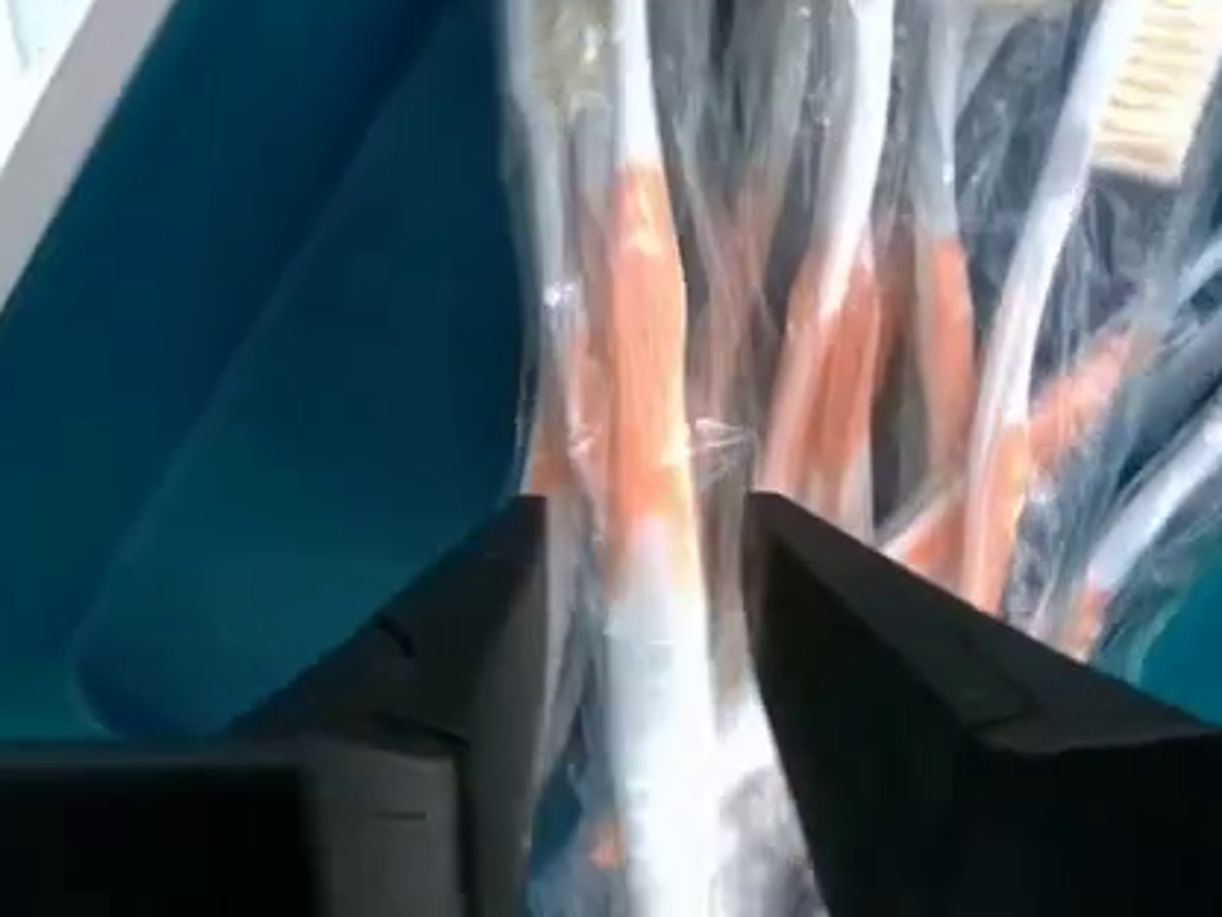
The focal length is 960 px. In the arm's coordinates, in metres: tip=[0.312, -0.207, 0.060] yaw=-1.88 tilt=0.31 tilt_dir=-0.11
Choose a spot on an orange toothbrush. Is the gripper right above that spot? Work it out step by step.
Orange toothbrush: at (638, 360)
Spot straight below the gripper: (662, 521)
Gap right in the image ≈ -0.003 m
Gap up in the image ≈ 0.020 m
Image right, in the arm's axes = (cos(yaw), sin(yaw)) = (cos(-1.88), sin(-1.88)) = (-0.304, -0.953)
Image up, in the arm's axes = (-sin(yaw), cos(yaw)) = (0.953, -0.304)
Move = gap right × image right + gap up × image up = -0.003 × (-0.304, -0.953) + 0.020 × (0.953, -0.304) = (0.020, -0.003) m
Goal = tip + move = (0.312, -0.207) + (0.020, -0.003) = (0.332, -0.210) m
Distance to move = √(0.020² + (-0.003)²) = 0.02022 m
Lined up (within 0.02 m)? 0.02022 ≥ 0.02, so no
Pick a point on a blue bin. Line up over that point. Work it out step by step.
Blue bin: at (271, 451)
Spot straight below the gripper: (662, 521)
Gap right in the image ≈ -0.070 m
Gap up in the image ≈ 0.002 m
Image right, in the arm's axes = (cos(yaw), sin(yaw)) = (cos(-1.88), sin(-1.88)) = (-0.304, -0.953)
Image up, in the arm's axes = (-sin(yaw), cos(yaw)) = (0.953, -0.304)
Move = gap right × image right + gap up × image up = -0.070 × (-0.304, -0.953) + 0.002 × (0.953, -0.304) = (0.023, 0.066) m
Goal = tip + move = (0.312, -0.207) + (0.023, 0.066) = (0.335, -0.141) m
Distance to move = √(0.023² + 0.066²) = 0.070 m
Lined up already (within 0.02 m)? 0.070 ≥ 0.02, so no
